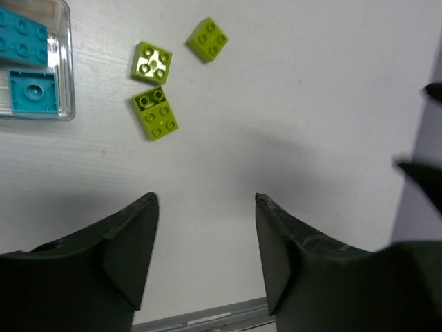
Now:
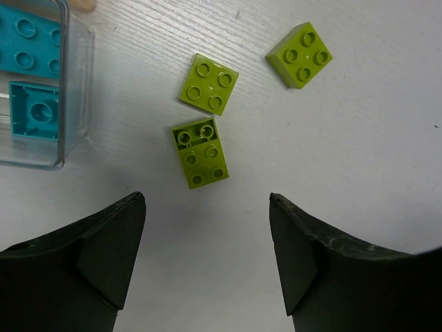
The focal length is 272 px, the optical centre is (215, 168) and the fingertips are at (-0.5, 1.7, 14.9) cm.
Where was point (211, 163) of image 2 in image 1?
[165, 118]
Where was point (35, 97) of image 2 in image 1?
[26, 82]
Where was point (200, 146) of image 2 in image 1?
[155, 107]
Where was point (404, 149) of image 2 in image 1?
[284, 98]
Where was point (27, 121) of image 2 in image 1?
[18, 103]
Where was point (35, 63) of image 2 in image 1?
[30, 52]
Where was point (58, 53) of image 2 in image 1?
[44, 45]
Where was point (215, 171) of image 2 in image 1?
[169, 124]
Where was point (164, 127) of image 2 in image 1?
[124, 99]
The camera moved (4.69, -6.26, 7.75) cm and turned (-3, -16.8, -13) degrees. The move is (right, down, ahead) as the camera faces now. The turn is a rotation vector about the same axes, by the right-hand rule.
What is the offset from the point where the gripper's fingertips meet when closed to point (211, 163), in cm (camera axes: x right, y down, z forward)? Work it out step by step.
Match in image 1: (165, 118)
Lens distortion: small
Corrected for the turn = (165, 118) rotated by (3, 16.8, 13) degrees = (259, 102)
Shift in y = 102 − 163 = -61 px
Pixels from centre = 102 − 168 = -66 px
Depth = (focal length × move down − pixels from centre × move ahead) ÷ shift = (272 × (-6.26) − (-66) × 7.75) ÷ (-61) = (-1702.72 − (-511.5)) ÷ (-61) = -1191.22 ÷ (-61) = 19.5 cm
Right of the camera = (x − centre x) × depth ÷ focal length = (211 − 215) × 19.5 ÷ 272 = -0.3 cm
Down from the camera = (y − centre y) × depth ÷ focal length = (163 − 168) × 19.5 ÷ 272 = -0.4 cm
From the fingertips = (right, down, depth) − fingertips = (-0.3, -0.4, 19.5) − (-0.5, 1.7, 14.9) = (0.2, -2.1, 4.6) cm
Between the fingers? no
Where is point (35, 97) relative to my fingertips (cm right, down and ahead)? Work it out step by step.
Match in image 1: (26, 82)
Lens distortion: small
Corrected for the turn = (26, 82) rotated by (3, 16.8, 13) degrees = (145, 51)
Shift in x = 145 − 35 = 110 px
Pixels from centre = 145 − 215 = -70 px
Depth = (focal length × move right − pixels from centre × move ahead) ÷ shift = (272 × 4.69 − (-70) × 7.75) ÷ 110 = (1275.68 − (-542.5)) ÷ 110 = 1818.18 ÷ 110 = 16.5 cm
Right of the camera ≈ -11.1 cm
Down from the camera ≈ -4.4 cm
From the fingertips = (right, down, depth) − fingertips = (-11.1, -4.4, 16.5) − (-0.5, 1.7, 14.9) = (-10.6, -6.1, 1.6) cm
Between the fingers? no
